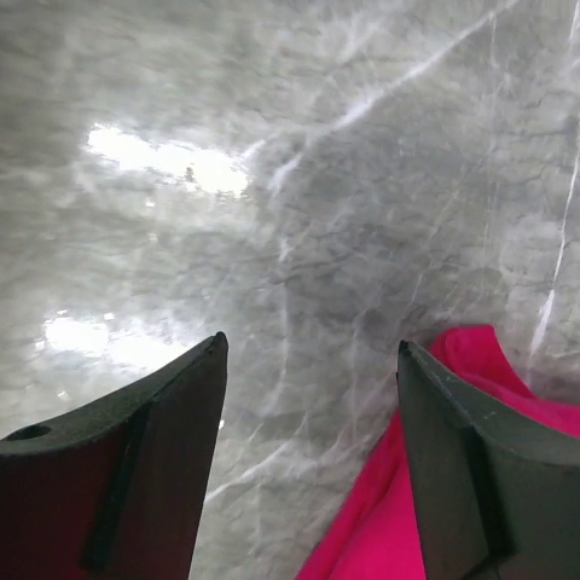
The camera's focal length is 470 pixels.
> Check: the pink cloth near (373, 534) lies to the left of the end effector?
No
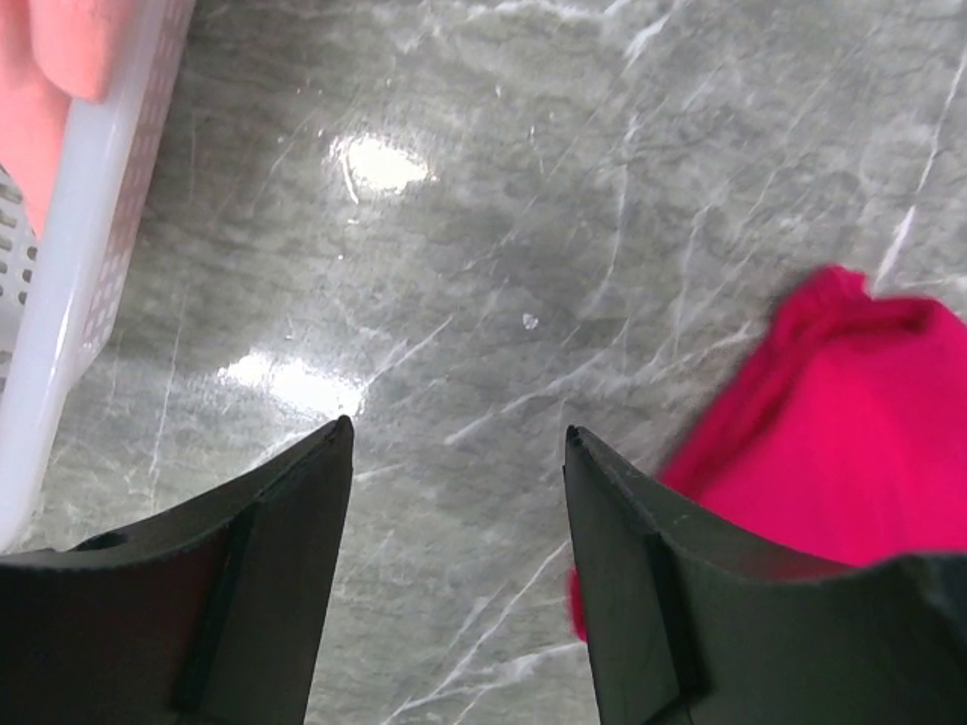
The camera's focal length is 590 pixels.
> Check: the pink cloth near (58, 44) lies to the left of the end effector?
Yes
